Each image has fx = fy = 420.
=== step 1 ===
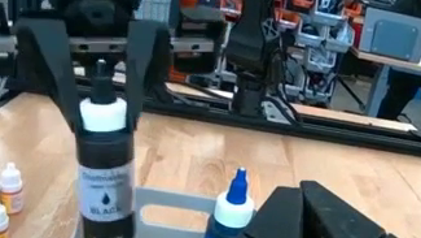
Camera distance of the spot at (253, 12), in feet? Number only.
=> 2.1
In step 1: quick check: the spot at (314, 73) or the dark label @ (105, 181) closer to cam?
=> dark label @ (105, 181)
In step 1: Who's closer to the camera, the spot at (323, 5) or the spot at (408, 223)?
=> spot at (408, 223)
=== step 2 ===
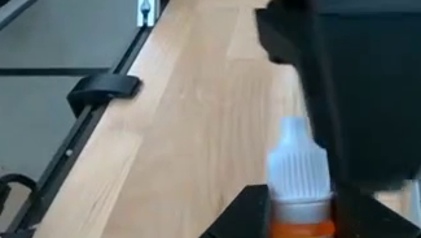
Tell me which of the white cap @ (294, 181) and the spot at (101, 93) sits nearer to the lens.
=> white cap @ (294, 181)
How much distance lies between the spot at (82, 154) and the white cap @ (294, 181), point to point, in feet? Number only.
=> 0.8
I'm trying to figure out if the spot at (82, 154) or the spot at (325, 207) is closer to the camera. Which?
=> spot at (325, 207)
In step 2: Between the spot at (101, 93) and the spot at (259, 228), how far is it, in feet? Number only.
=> 1.1
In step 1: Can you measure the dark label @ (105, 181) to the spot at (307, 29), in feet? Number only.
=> 6.8
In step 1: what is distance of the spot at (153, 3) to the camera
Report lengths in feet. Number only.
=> 8.7
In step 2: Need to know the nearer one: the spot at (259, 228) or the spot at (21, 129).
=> spot at (259, 228)
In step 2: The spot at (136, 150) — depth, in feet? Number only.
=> 1.0
